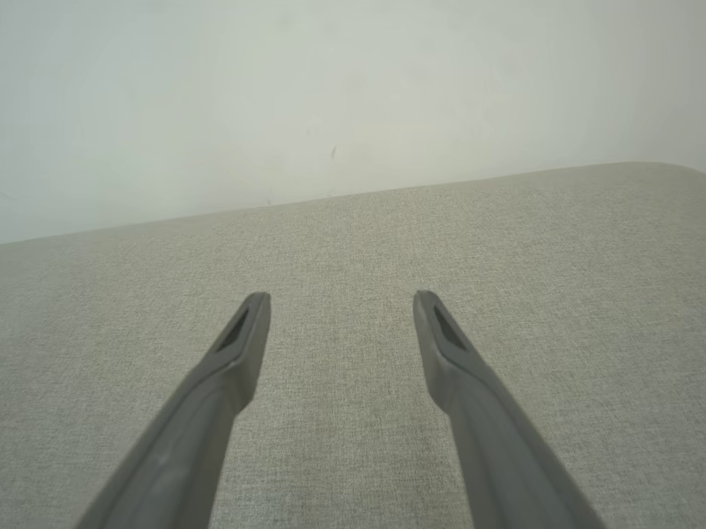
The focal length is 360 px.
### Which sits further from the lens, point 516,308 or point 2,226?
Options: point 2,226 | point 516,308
point 2,226

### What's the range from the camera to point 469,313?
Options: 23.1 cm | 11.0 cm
23.1 cm

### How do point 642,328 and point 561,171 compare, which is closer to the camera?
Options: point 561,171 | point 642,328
point 642,328

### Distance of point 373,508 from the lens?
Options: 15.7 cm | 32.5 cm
15.7 cm

